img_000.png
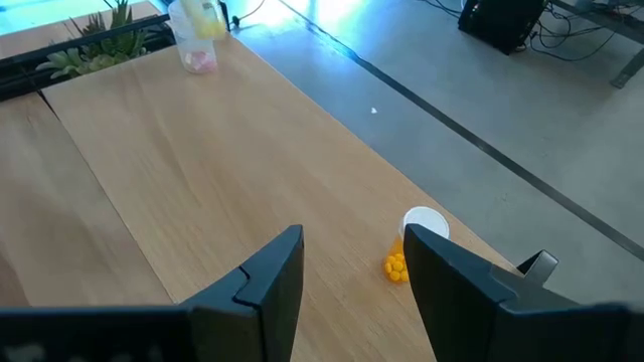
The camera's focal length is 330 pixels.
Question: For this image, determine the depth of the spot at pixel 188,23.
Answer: 0.30 meters.

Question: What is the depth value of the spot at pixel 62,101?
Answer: 0.29 meters.

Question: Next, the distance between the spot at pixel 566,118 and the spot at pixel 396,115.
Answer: 1.04 meters.

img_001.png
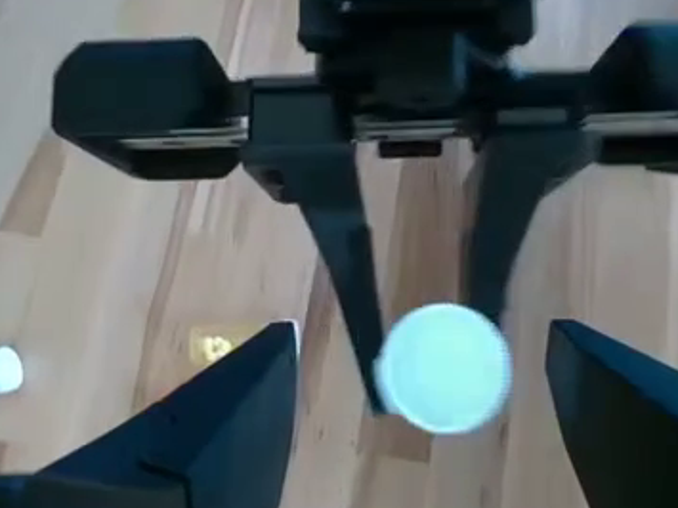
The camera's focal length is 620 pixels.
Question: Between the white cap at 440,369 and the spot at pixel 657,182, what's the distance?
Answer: 0.32 meters.

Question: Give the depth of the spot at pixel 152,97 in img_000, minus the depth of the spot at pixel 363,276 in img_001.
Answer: 0.15 meters.

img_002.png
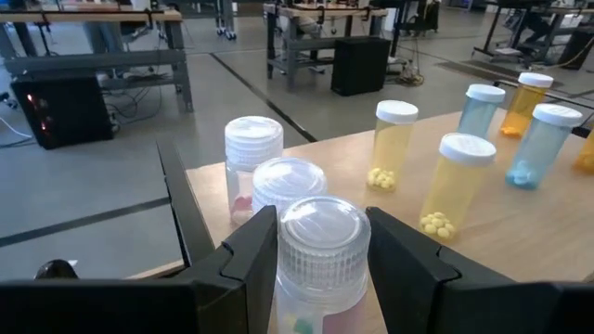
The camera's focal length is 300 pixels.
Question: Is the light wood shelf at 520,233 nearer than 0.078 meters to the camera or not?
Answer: No.

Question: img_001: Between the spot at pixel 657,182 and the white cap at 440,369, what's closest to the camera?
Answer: The white cap at 440,369.

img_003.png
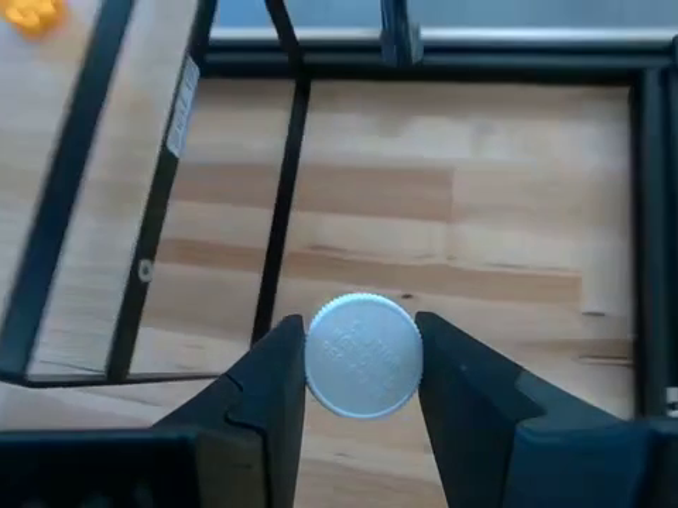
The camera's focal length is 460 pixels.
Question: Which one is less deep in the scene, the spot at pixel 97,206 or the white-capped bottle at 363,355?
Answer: The white-capped bottle at 363,355.

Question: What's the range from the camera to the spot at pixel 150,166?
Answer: 0.16 meters.

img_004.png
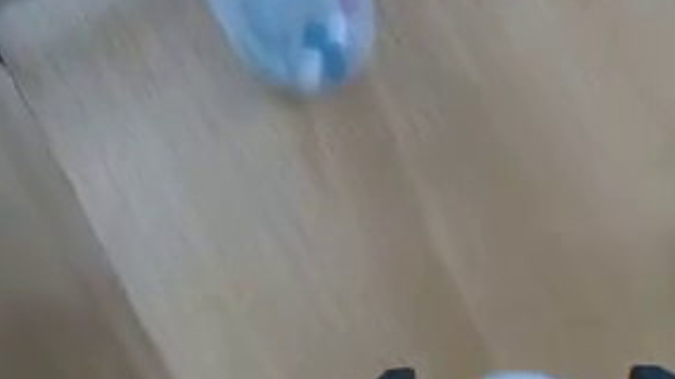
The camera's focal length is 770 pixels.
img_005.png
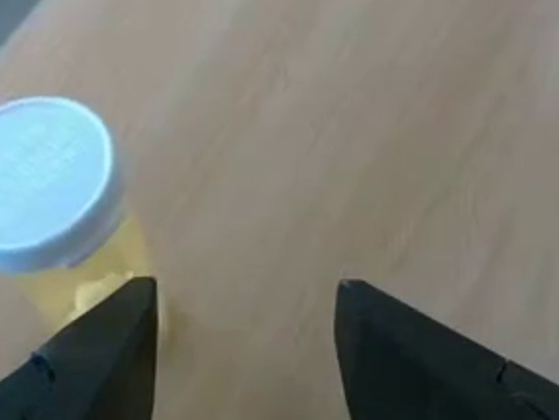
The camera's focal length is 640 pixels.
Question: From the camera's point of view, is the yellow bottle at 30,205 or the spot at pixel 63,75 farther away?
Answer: The spot at pixel 63,75.

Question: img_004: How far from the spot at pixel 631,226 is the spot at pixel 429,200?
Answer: 0.05 meters.

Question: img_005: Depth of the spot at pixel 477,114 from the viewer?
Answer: 0.16 meters.

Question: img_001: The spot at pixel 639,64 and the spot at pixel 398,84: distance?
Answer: 0.06 meters.

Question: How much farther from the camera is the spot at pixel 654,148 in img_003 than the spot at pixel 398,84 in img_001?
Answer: 0.13 meters.

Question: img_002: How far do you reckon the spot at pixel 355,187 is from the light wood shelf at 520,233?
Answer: 0.11 meters.

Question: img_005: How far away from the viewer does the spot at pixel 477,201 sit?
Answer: 0.15 meters.

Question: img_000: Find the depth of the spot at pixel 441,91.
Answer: 1.91 meters.

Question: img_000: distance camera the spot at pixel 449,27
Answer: 2.37 meters.

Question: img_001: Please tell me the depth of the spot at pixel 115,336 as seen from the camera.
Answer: 0.39 meters.

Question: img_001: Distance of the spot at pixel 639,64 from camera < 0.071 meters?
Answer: No.

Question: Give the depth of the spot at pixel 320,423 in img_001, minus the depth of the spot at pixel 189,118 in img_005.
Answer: 0.20 meters.

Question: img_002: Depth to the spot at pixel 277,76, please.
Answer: 3.70 meters.

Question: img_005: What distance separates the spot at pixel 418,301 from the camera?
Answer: 0.14 meters.

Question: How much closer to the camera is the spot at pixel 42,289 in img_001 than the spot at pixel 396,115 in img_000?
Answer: 1.34 meters.

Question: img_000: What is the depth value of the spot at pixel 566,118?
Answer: 1.90 meters.

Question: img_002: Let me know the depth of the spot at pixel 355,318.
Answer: 0.11 meters.

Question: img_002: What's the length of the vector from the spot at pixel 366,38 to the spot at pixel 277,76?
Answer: 1.13 meters.

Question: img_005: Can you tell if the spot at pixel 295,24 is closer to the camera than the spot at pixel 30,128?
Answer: No.

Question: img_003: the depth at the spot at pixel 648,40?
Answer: 0.29 meters.

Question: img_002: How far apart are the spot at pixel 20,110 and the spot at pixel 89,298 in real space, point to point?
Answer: 3.50 meters.

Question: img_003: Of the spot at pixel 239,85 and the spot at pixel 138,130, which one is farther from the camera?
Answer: The spot at pixel 239,85.

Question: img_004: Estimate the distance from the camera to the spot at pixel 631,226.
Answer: 0.16 meters.

